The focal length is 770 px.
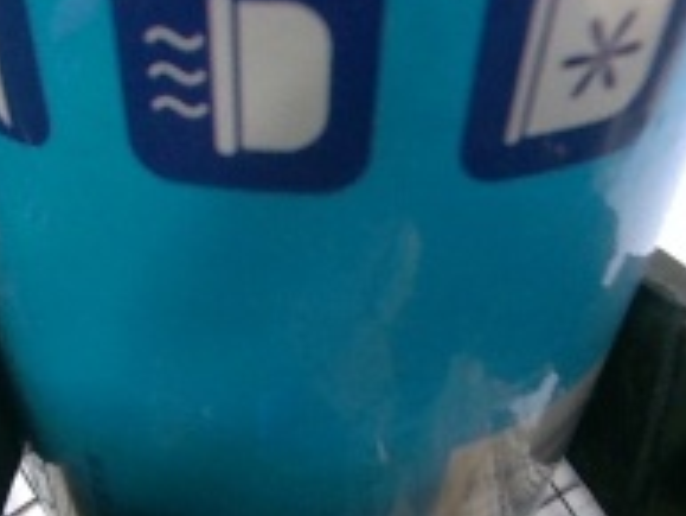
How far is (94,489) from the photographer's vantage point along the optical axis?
0.239 ft

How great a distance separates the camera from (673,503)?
0.088m

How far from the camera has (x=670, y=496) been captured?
0.088 metres

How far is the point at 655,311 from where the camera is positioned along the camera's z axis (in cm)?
8.6

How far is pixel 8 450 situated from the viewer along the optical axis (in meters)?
0.084

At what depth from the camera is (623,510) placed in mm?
90
